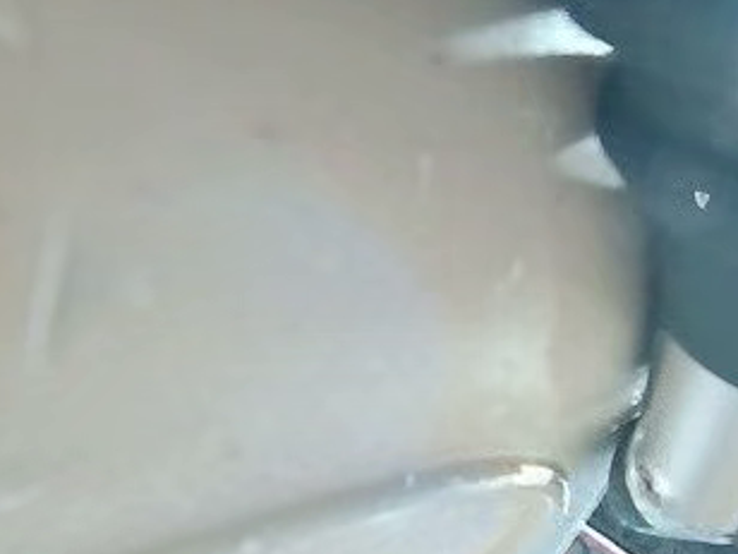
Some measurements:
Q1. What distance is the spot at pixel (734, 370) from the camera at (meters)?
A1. Roughly 0.069 meters.

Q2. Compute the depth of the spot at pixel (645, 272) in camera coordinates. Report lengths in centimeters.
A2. About 7.9 centimeters.

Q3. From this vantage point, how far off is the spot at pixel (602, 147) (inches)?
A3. Looks like 2.6 inches.

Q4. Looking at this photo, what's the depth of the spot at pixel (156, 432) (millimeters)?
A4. The spot at pixel (156, 432) sits about 60 millimeters away.

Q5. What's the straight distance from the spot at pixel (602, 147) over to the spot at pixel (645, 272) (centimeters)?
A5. Approximately 1.8 centimeters.

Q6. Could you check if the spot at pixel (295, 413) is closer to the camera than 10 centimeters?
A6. Yep.

